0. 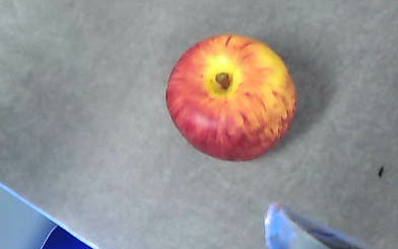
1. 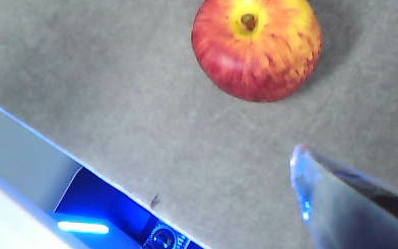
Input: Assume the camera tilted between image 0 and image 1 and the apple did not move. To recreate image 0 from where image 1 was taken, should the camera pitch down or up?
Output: Up.
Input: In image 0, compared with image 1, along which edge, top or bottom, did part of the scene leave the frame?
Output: Bottom.
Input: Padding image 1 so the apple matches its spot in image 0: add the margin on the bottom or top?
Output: Top.
